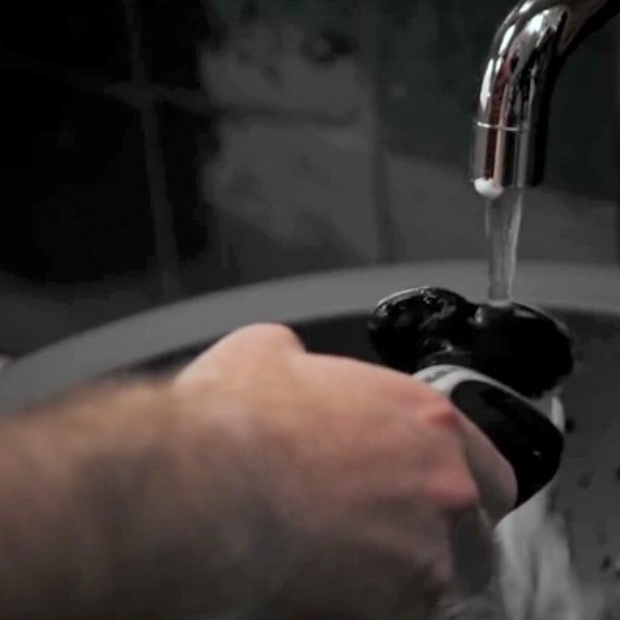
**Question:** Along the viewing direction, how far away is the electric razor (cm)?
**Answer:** approx. 80.2 centimetres

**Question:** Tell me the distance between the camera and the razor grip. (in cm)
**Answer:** approx. 75.7 centimetres

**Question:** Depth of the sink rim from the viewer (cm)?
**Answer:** approx. 91.9 centimetres

